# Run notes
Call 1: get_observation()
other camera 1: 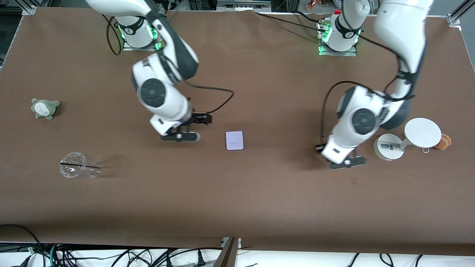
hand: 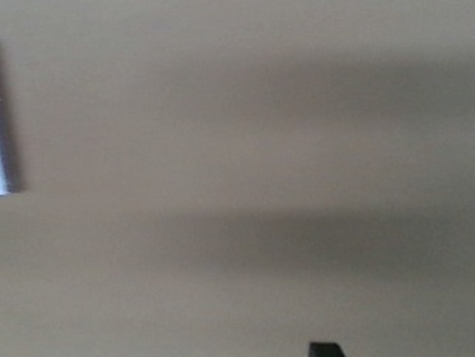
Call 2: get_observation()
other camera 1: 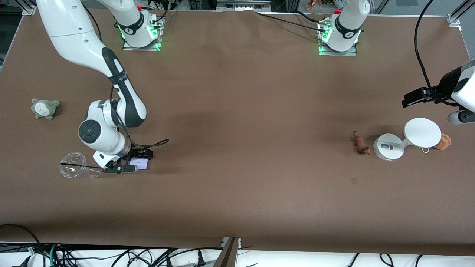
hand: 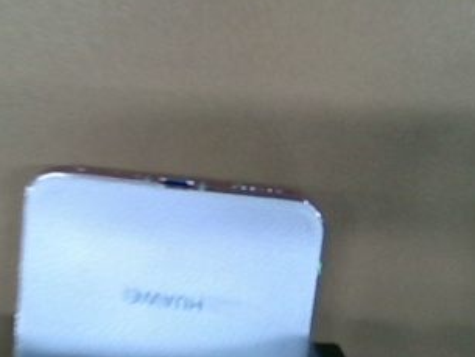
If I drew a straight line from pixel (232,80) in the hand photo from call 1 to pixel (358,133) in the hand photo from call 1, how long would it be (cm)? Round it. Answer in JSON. {"estimate_cm": 7}
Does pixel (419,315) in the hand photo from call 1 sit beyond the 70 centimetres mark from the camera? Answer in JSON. {"estimate": false}
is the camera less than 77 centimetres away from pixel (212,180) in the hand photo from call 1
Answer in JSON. {"estimate": true}
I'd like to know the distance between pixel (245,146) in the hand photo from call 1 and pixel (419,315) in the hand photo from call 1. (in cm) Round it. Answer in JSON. {"estimate_cm": 13}
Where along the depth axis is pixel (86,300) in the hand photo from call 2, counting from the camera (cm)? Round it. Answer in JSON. {"estimate_cm": 15}
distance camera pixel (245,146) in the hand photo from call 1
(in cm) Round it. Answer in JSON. {"estimate_cm": 31}
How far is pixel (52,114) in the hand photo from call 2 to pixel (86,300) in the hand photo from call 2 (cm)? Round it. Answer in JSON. {"estimate_cm": 5}
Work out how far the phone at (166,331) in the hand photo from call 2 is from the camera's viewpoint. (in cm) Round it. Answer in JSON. {"estimate_cm": 16}
